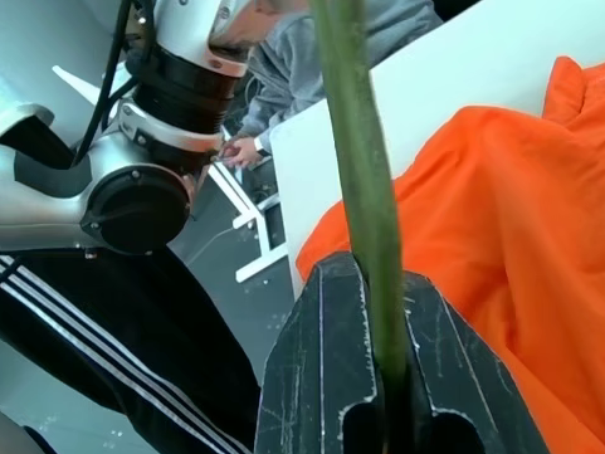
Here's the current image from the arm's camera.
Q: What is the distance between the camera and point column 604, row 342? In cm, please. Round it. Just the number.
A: 19
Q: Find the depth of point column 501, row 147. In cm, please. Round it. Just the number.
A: 33
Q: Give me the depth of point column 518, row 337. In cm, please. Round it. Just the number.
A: 22
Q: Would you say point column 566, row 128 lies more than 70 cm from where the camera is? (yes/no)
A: No.
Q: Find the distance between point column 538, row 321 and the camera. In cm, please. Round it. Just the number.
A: 22
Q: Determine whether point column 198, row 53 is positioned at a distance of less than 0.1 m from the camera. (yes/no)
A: No.
